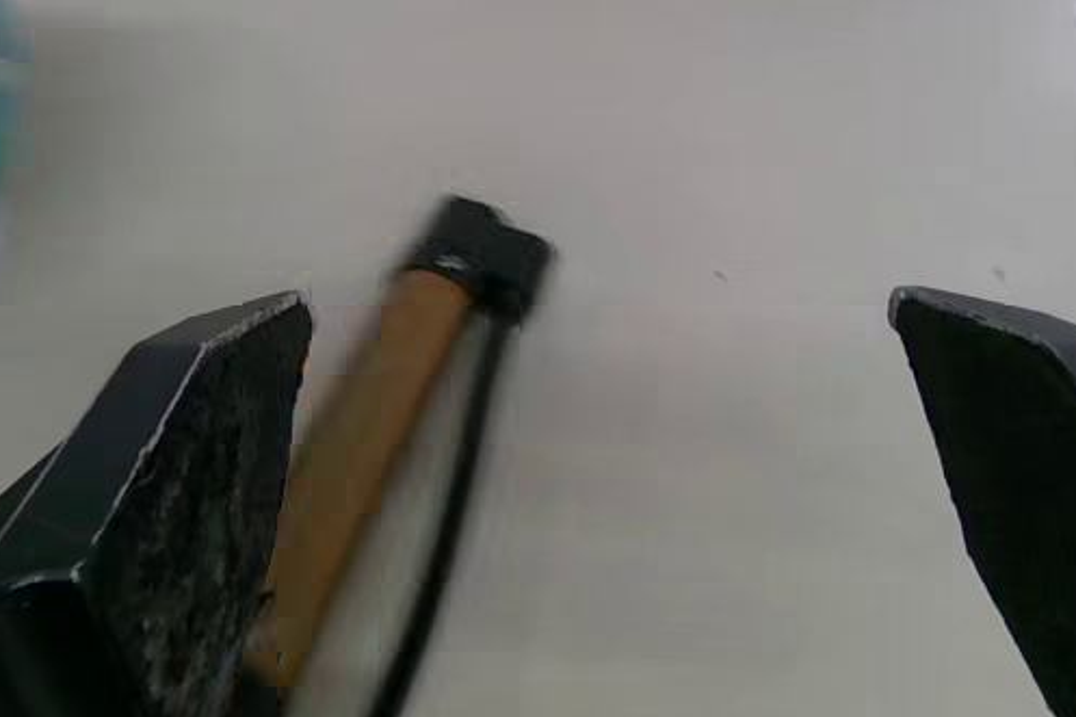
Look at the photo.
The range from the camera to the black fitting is 29.4 centimetres.
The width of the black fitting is 4.5 centimetres.
